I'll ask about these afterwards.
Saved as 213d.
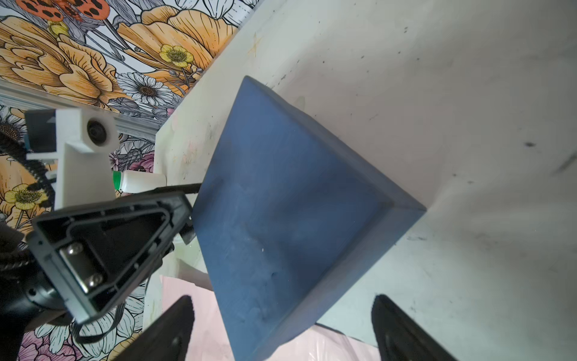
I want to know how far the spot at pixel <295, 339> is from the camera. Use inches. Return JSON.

{"value_in": 7.3}

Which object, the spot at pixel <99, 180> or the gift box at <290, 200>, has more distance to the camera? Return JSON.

{"value": "spot at pixel <99, 180>"}

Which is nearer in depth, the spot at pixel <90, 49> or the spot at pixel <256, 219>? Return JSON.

{"value": "spot at pixel <256, 219>"}

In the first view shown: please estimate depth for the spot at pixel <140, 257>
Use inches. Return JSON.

{"value_in": 5.0}

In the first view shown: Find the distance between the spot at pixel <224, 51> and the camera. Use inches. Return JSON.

{"value_in": 13.6}

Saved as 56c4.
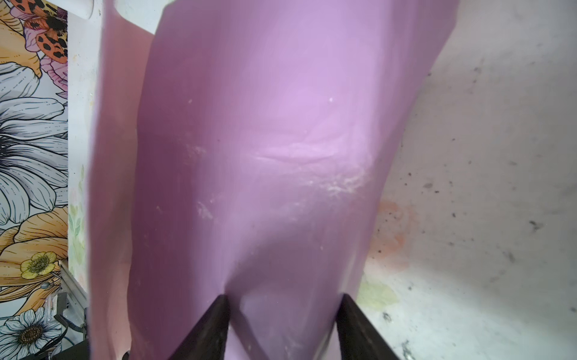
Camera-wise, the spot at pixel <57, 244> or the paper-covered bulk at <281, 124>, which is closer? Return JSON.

{"value": "paper-covered bulk at <281, 124>"}

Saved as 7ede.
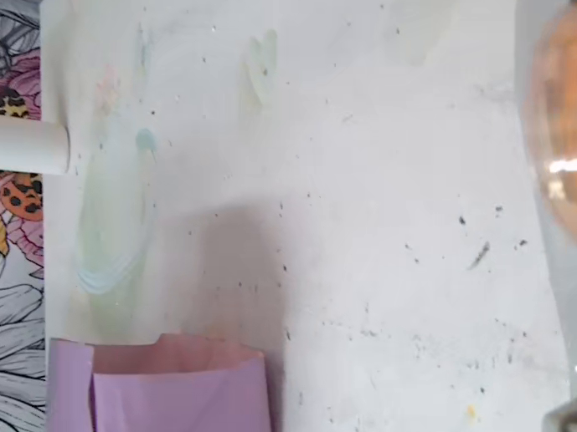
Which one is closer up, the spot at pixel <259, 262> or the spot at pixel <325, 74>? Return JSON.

{"value": "spot at pixel <325, 74>"}

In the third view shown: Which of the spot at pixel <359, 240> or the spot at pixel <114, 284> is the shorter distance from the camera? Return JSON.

{"value": "spot at pixel <359, 240>"}

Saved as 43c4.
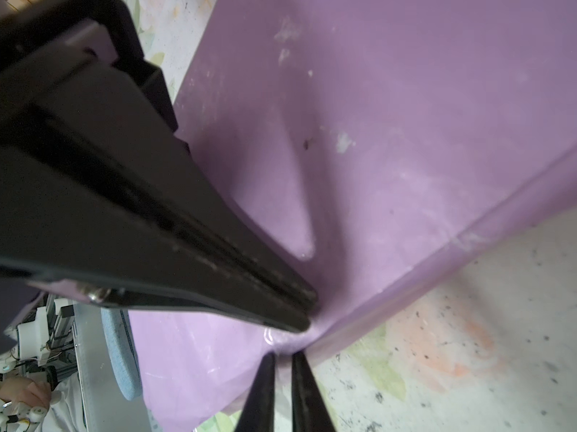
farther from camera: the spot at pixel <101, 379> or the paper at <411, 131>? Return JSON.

{"value": "spot at pixel <101, 379>"}

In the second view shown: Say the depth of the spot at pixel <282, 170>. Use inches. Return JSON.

{"value_in": 2.4}

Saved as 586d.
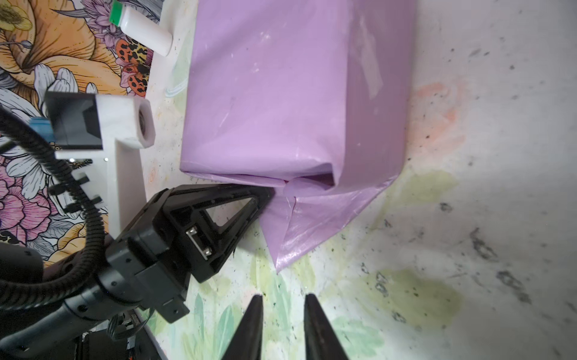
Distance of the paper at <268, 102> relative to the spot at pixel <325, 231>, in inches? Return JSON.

{"value_in": 3.7}

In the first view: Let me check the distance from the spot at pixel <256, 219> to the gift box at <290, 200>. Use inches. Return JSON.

{"value_in": 1.2}

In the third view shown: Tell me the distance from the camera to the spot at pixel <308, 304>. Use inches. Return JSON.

{"value_in": 10.8}

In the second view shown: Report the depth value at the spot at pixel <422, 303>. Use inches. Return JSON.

{"value_in": 4.6}

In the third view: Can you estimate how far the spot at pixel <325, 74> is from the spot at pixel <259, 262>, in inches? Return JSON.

{"value_in": 4.0}

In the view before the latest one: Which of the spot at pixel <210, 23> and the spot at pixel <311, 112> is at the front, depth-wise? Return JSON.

{"value": "spot at pixel <311, 112>"}

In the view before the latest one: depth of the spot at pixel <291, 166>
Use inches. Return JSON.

{"value_in": 3.3}

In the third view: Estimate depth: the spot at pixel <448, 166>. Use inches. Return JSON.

{"value_in": 7.6}

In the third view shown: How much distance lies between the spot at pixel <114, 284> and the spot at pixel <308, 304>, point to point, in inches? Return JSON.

{"value_in": 12.8}

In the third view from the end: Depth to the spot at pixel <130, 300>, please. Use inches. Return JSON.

{"value_in": 20.4}

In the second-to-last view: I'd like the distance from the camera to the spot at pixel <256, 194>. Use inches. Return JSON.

{"value_in": 3.7}

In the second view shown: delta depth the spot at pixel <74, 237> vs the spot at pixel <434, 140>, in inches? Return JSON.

{"value_in": 13.7}

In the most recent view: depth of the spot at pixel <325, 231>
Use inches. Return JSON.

{"value_in": 5.8}

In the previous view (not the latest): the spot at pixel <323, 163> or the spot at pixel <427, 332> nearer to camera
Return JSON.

{"value": "spot at pixel <323, 163>"}

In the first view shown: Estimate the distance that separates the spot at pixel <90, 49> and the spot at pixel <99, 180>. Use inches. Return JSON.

{"value_in": 15.8}

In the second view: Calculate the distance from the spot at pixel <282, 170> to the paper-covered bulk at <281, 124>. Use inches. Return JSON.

{"value_in": 0.5}

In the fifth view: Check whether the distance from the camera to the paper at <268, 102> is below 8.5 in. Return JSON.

{"value": true}

